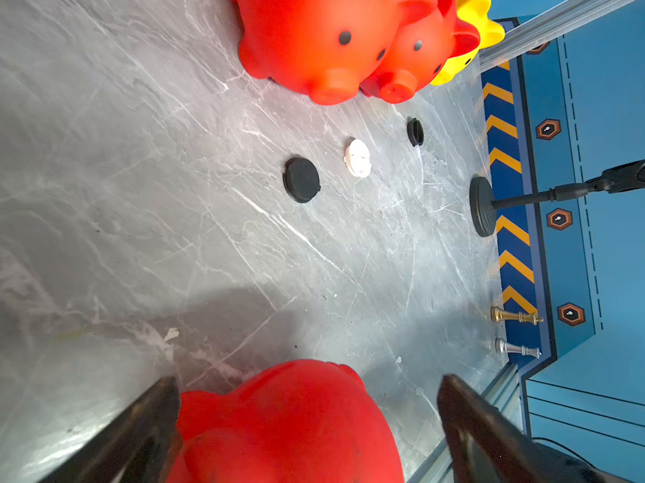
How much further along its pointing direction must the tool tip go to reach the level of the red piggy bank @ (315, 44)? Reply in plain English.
In the gripper's forward direction, the gap from the tips to the red piggy bank @ (315, 44) measures 12.1 cm.
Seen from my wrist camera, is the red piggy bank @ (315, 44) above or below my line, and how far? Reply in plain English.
Relative to where the jaws point in the wrist view, the red piggy bank @ (315, 44) is 11.0 cm up.
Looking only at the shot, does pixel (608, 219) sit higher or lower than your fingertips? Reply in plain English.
Pixel (608, 219) is higher in the shot.
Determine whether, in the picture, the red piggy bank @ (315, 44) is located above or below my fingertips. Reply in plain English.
The red piggy bank @ (315, 44) appears above the fingertips in the picture.
